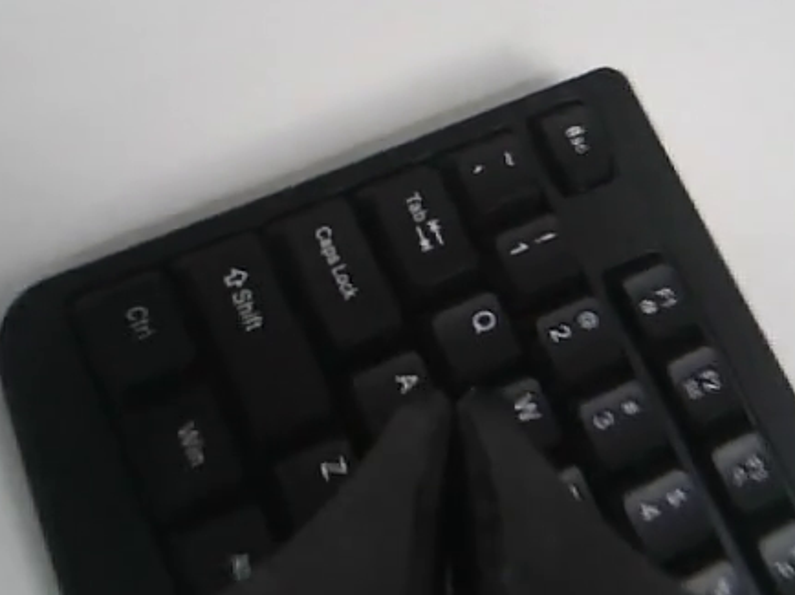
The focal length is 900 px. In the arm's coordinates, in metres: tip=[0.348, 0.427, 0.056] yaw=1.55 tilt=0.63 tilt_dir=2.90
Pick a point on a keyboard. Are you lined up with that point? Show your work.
Keyboard: at (204, 379)
Going straight down, the gripper lands at: (388, 498)
Gap right in the image: about -0.036 m
Gap up in the image: about 0.021 m
Image right, in the arm's axes = (cos(yaw), sin(yaw)) = (cos(1.55), sin(1.55)) = (0.021, 1.000)
Image up, in the arm's axes = (-sin(yaw), cos(yaw)) = (-1.000, 0.021)
Move = gap right * image right + gap up * image up = -0.036 * (0.021, 1.000) + 0.021 * (-1.000, 0.021) = (-0.022, -0.036) m
New position = tip + move = (0.348, 0.427) + (-0.022, -0.036) = (0.326, 0.391) m
Distance to move = sqrt((-0.022)^2 + (-0.036)^2) = 0.042 m
Lined up (within 0.02 m)? 0.042 >= 0.02, so no
